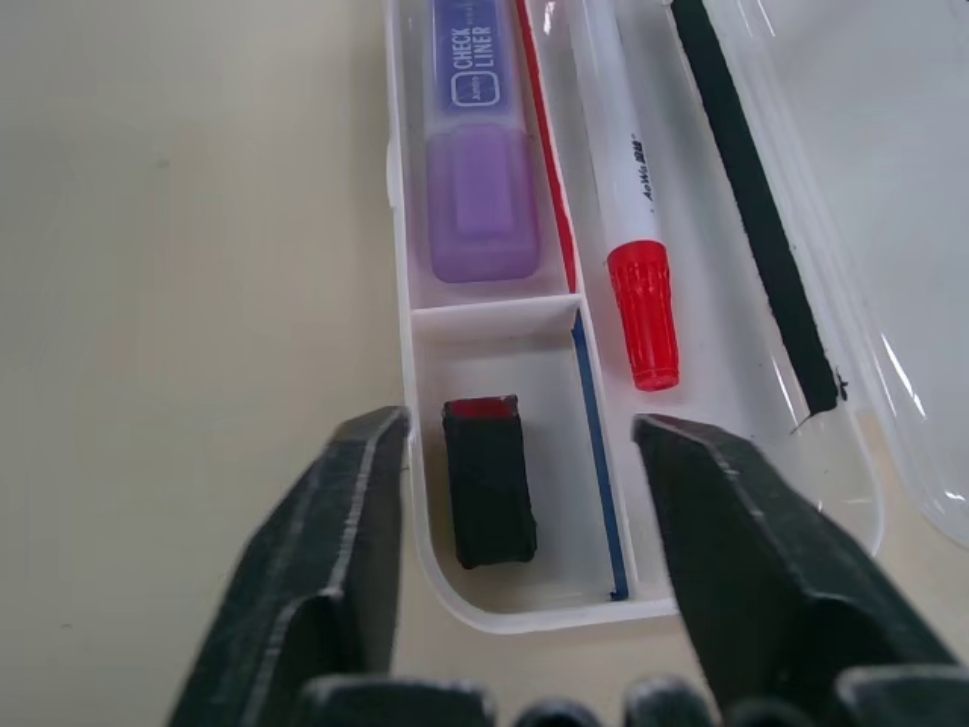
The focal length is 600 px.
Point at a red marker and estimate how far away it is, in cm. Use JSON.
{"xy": [618, 167], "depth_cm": 14.1}
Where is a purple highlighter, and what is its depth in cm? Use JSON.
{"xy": [480, 150], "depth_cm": 13.9}
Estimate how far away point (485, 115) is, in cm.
14.2
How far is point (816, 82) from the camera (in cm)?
14.2
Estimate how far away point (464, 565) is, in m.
0.109
